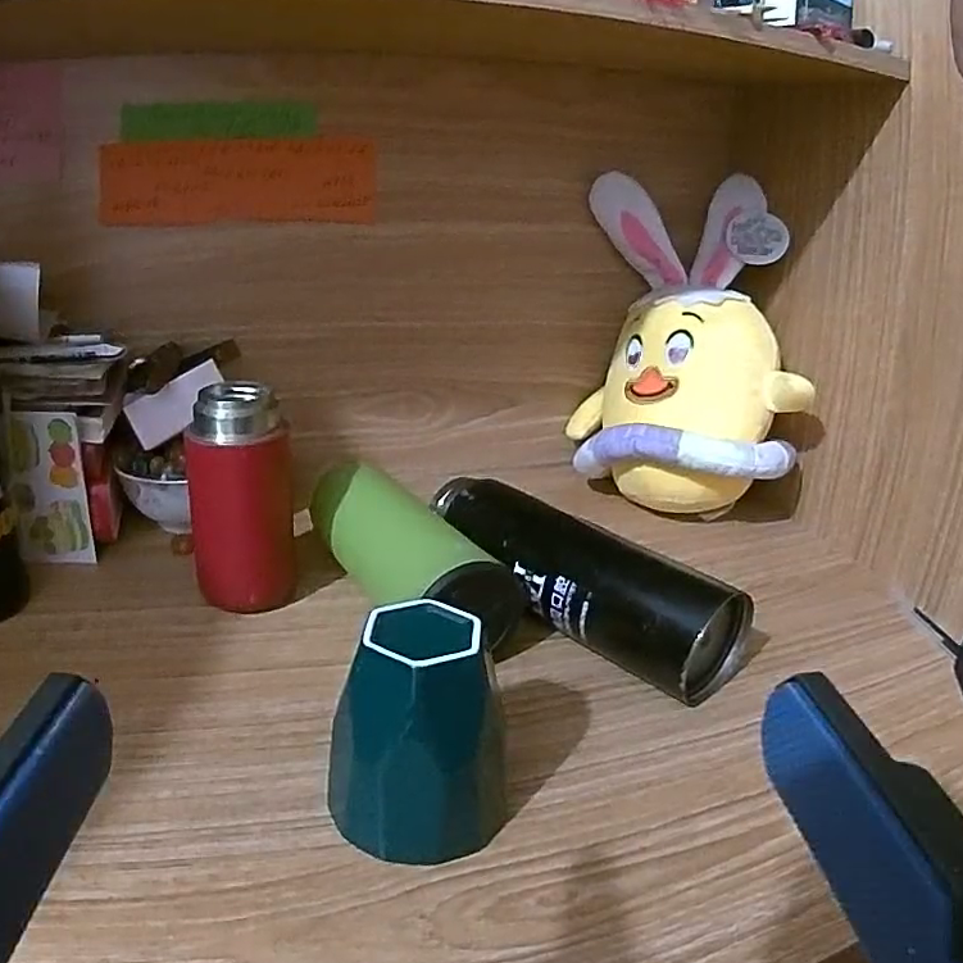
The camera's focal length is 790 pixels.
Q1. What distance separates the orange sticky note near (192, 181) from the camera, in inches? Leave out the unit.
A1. 20.8

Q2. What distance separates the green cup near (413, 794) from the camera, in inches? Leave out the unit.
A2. 10.5

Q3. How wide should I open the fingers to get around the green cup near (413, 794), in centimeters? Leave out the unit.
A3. 6.4

